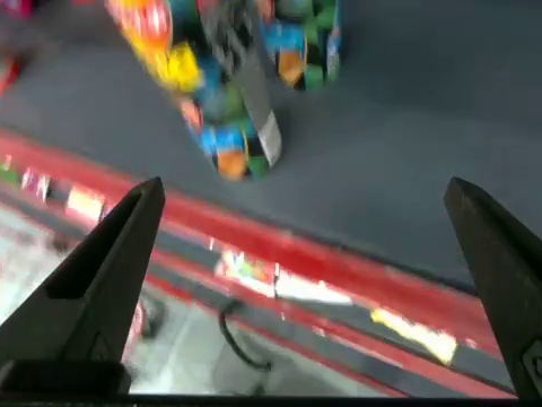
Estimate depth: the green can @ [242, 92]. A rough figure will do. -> The camera is 0.23 metres from the green can @ [242, 92].
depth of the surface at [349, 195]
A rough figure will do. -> I'd say 0.28 metres.
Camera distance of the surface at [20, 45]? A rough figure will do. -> It's about 0.49 metres away.
